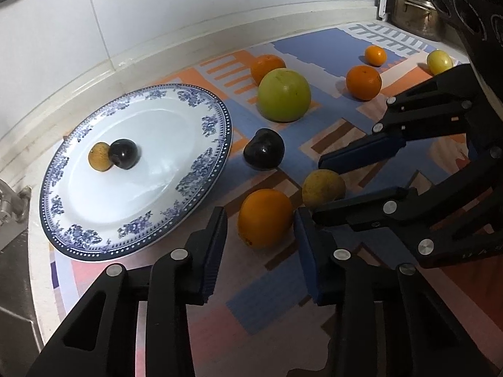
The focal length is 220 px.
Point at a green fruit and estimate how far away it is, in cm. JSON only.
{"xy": [283, 99], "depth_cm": 18.1}
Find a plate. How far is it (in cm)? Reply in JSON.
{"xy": [95, 215], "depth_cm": 14.0}
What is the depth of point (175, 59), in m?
0.292
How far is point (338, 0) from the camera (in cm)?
42.9
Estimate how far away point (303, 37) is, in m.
0.362
